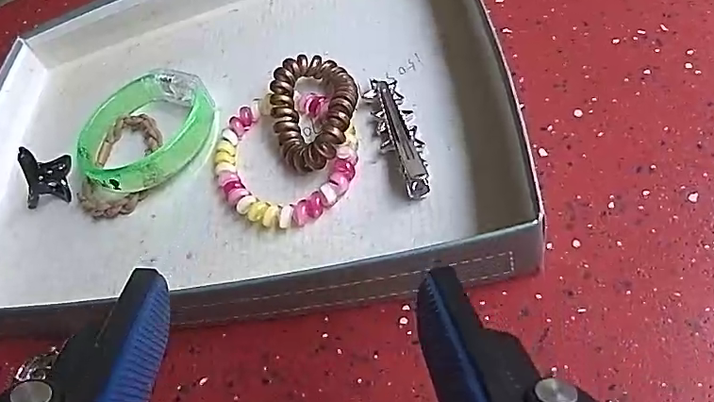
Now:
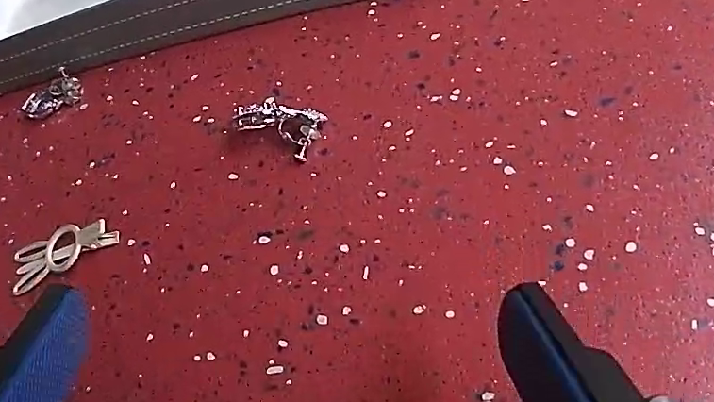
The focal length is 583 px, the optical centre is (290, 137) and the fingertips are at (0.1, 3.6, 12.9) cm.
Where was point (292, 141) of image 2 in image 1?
out of view
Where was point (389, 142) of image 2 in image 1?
out of view
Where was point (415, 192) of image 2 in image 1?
out of view
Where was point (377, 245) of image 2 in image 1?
out of view
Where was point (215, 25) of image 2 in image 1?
[222, 314]
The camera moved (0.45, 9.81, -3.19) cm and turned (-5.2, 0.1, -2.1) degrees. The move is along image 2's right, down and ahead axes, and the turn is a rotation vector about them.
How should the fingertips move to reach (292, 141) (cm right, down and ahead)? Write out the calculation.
In image 1: out of view, so can't triangulate
Depth by eye ≈ 20.3 cm
Right of the camera = (x − centre x) × depth ÷ focal length = (292 − 290) × 20.3 ÷ 583 = 0.1 cm
Down from the camera = (y − centre y) × depth ÷ focal length = (141 − 137) × 20.3 ÷ 583 = 0.1 cm
From the fingertips = (right, down, depth) − fingertips = (0.1, 0.1, 20.3) − (0.1, 3.6, 12.9) = (0.0, -3.5, 7.4) cm
Would the fingertips close on that exact spot? no
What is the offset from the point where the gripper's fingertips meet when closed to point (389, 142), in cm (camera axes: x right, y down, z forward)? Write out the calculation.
In image 1: out of view, so can't triangulate
Depth by eye ≈ 19.4 cm
Right of the camera = (x − centre x) × depth ÷ focal length = (389 − 290) × 19.4 ÷ 583 = 3.3 cm
Down from the camera = (y − centre y) × depth ÷ focal length = (142 − 137) × 19.4 ÷ 583 = 0.2 cm
From the fingertips = (right, down, depth) − fingertips = (3.3, 0.2, 19.4) − (0.1, 3.6, 12.9) = (3.2, -3.4, 6.5) cm
Would the fingertips close on that exact spot? no
